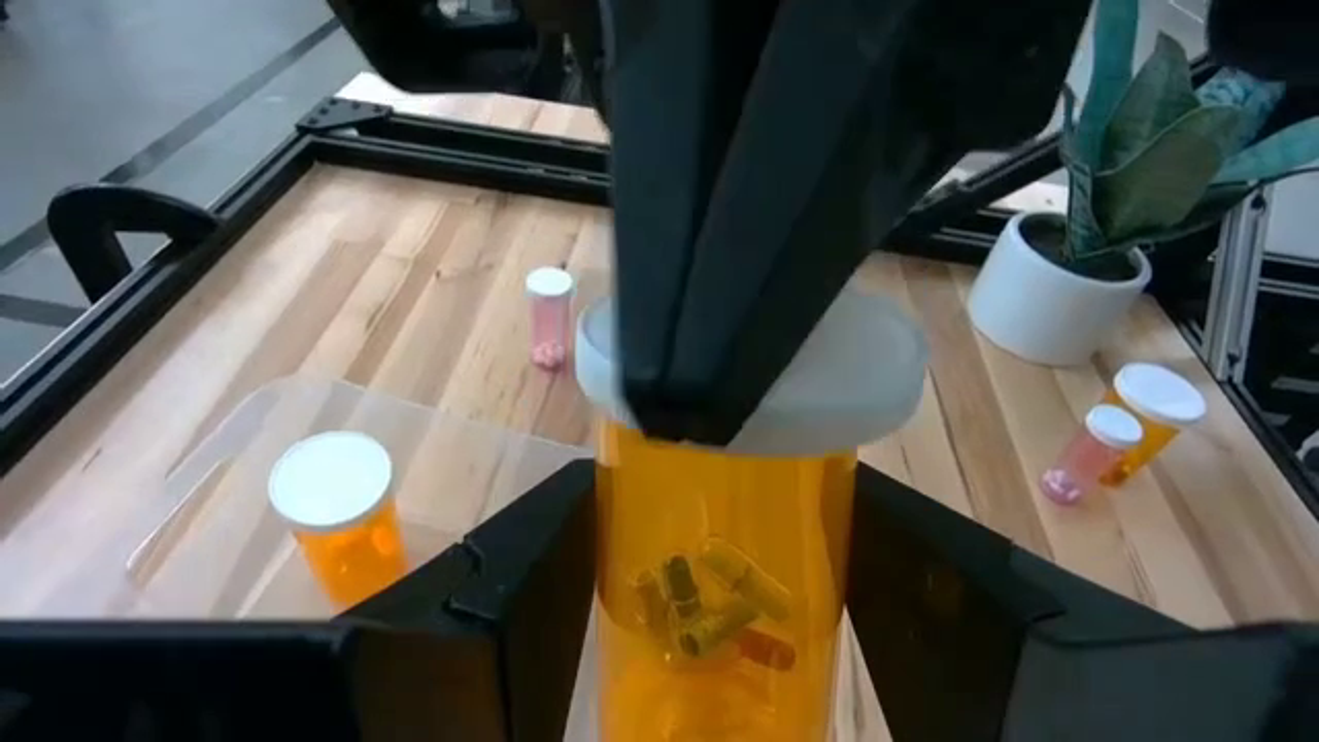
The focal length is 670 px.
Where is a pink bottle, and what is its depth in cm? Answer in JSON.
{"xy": [1109, 431], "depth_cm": 34.9}
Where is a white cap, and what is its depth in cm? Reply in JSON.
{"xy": [332, 473], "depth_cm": 26.0}
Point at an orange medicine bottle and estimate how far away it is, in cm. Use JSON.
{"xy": [722, 518], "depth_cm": 8.3}
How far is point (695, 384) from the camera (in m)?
0.06
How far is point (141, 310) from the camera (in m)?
0.39
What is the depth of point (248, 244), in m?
0.46
